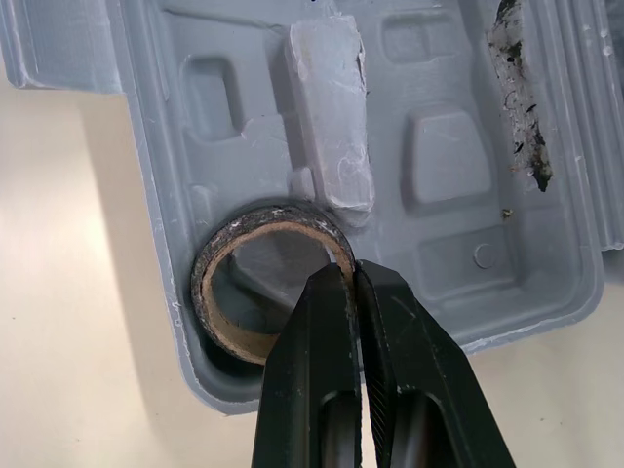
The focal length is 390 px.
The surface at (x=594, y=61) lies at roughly 11.0 centimeters from the camera.
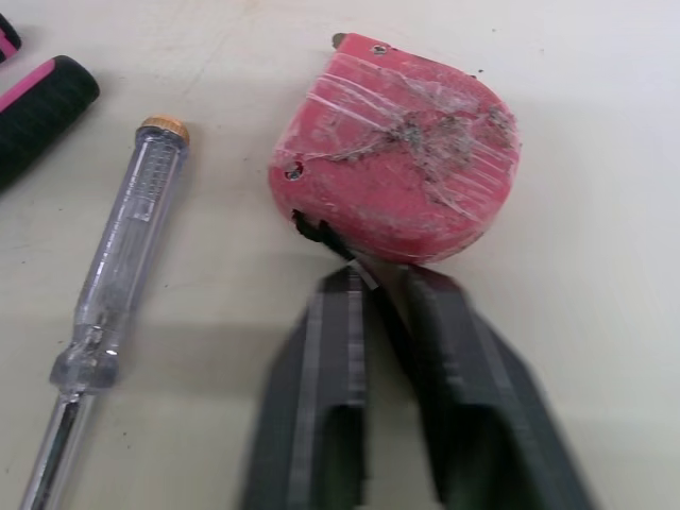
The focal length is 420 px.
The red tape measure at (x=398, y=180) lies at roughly 9.3 centimeters from the camera.
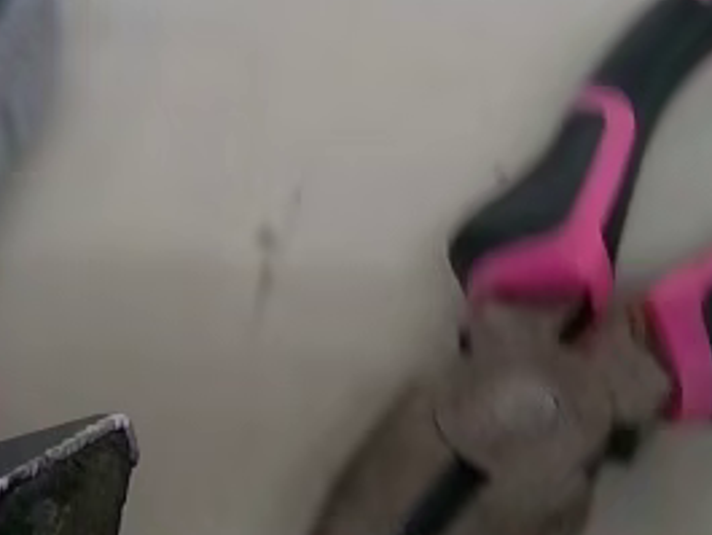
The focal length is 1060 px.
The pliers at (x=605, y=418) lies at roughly 12.8 centimeters from the camera.
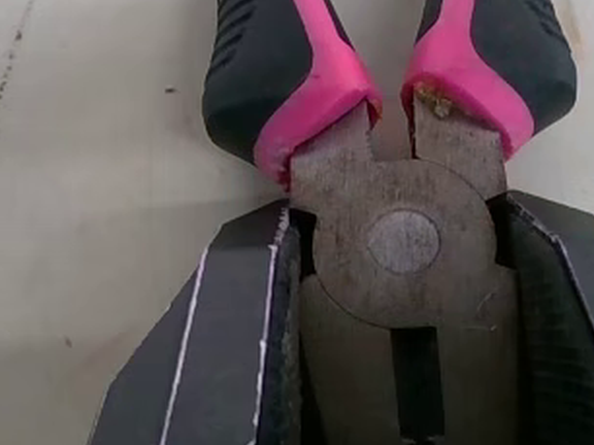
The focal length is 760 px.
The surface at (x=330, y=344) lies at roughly 8.0 centimeters from the camera.
